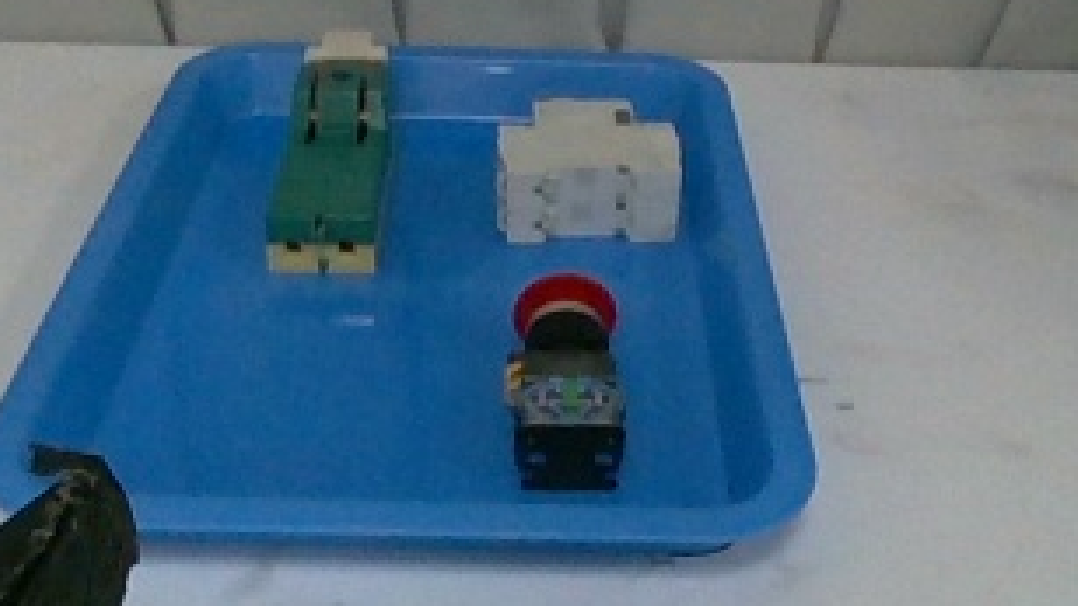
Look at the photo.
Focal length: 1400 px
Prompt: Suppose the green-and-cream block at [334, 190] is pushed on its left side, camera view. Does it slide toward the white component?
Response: yes

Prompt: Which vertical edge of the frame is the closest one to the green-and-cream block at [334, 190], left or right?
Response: left

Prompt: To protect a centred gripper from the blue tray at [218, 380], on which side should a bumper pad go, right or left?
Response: left

